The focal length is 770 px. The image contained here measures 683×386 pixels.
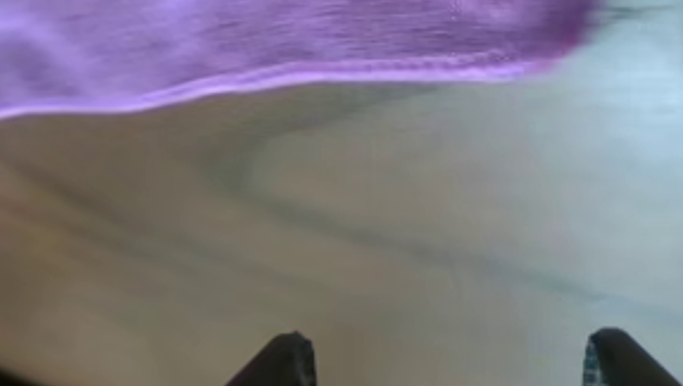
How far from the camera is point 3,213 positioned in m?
0.259

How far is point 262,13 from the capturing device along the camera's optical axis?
5.21 inches

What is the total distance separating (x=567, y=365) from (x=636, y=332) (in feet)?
0.068

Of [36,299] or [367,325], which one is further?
[36,299]

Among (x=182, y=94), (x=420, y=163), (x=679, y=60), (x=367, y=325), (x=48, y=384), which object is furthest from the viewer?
(x=48, y=384)

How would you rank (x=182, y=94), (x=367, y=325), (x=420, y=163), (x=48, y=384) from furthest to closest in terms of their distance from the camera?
(x=48, y=384) → (x=367, y=325) → (x=182, y=94) → (x=420, y=163)

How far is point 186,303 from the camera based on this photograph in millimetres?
231

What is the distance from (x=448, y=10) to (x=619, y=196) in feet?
0.132

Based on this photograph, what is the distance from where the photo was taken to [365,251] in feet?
0.545

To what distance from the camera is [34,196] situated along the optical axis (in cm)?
23.7

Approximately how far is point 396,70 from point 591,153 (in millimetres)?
33

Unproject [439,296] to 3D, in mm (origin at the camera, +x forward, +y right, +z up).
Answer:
(162, 21, -21)

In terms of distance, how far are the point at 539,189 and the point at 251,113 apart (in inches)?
2.36

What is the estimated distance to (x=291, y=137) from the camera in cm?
15.4

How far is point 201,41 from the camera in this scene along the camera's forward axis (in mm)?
146

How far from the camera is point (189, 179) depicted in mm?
185

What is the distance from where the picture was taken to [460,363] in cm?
17.5

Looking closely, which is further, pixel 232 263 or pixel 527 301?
pixel 232 263

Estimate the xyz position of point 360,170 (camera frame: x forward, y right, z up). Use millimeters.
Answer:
(149, 4, 5)

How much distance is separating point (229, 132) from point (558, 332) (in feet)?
0.254

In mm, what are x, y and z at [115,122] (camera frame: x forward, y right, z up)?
(185, -51, 17)

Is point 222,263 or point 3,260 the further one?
point 3,260

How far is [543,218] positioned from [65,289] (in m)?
0.193
